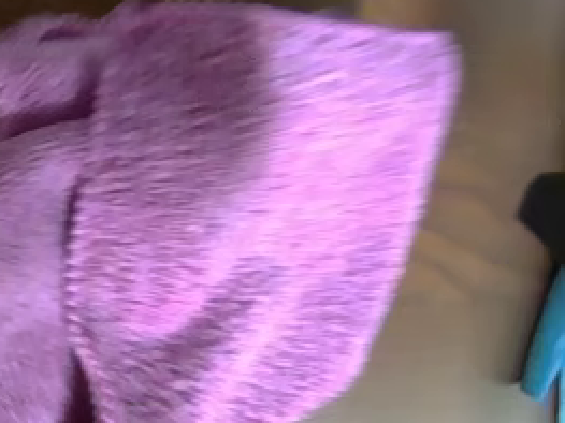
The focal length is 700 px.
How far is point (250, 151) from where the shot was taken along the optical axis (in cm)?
14.2

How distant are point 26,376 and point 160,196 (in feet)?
0.136

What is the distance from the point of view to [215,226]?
13.9 centimetres

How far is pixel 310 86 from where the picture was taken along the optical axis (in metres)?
0.153

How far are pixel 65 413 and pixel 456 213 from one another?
27.3cm

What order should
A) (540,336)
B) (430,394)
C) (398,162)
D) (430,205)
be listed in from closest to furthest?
(398,162) < (430,205) < (430,394) < (540,336)

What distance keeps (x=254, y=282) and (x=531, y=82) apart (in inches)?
11.11

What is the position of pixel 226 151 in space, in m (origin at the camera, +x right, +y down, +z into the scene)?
(-0.011, -0.012, 0.139)

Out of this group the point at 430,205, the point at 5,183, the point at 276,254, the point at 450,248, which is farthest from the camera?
the point at 450,248

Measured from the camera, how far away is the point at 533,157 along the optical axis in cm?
43.1

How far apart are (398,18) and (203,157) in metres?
0.166

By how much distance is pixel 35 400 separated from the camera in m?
0.118

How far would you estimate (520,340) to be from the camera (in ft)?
1.642

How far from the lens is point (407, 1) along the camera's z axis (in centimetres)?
28.2

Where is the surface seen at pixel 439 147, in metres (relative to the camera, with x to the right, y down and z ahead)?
(0.067, -0.028, 0.334)

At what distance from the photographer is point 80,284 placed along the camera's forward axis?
0.123m

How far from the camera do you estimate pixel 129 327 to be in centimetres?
13.2

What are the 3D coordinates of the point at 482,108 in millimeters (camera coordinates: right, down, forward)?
(91, -47, 359)

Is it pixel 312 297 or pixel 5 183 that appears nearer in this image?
pixel 5 183

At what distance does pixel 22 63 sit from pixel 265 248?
0.067 meters

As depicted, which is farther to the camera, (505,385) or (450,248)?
(505,385)

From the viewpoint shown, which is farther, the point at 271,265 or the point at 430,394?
the point at 430,394

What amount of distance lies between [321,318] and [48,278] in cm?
9.1
